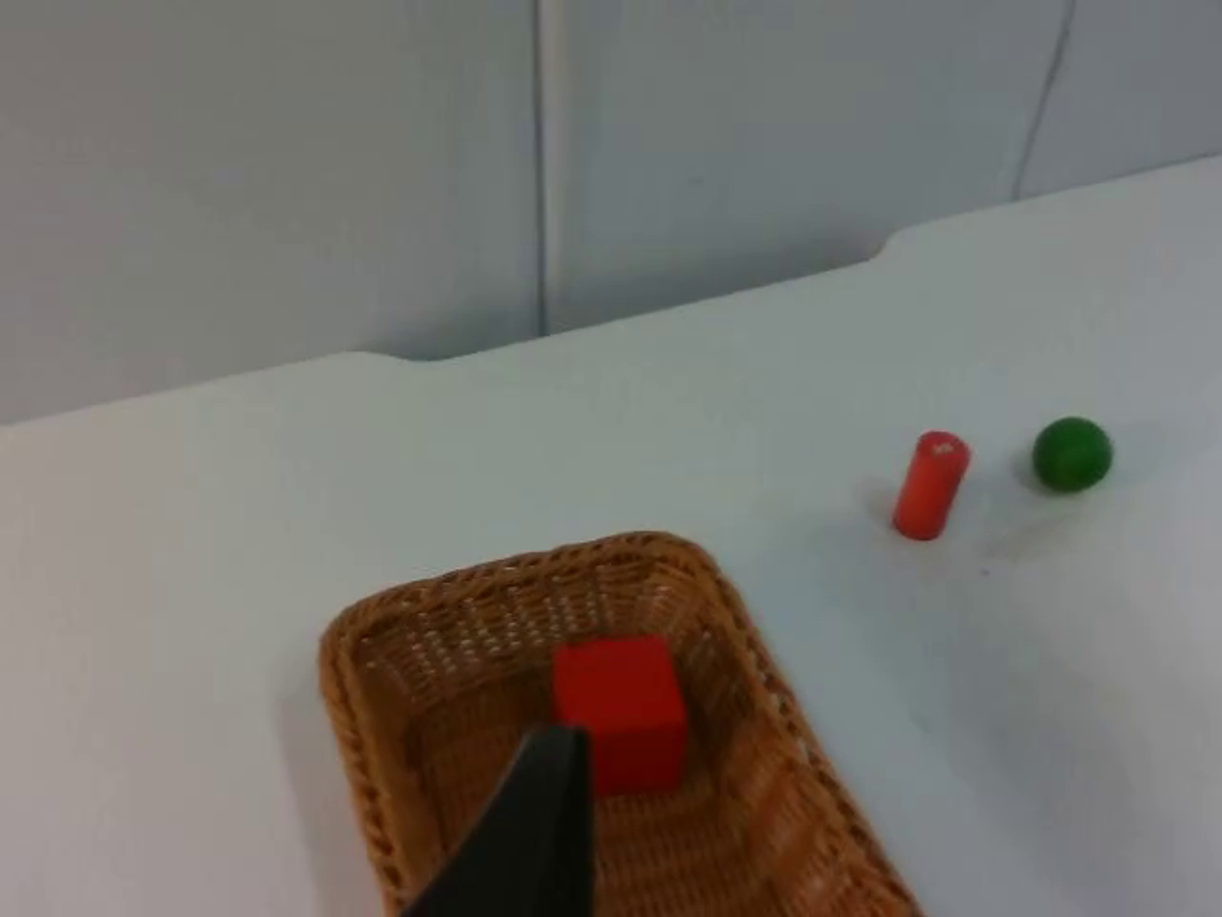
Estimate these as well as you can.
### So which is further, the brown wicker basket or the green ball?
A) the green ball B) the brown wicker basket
A)

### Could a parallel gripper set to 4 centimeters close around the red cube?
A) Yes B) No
B)

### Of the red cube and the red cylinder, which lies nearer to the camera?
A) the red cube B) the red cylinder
A)

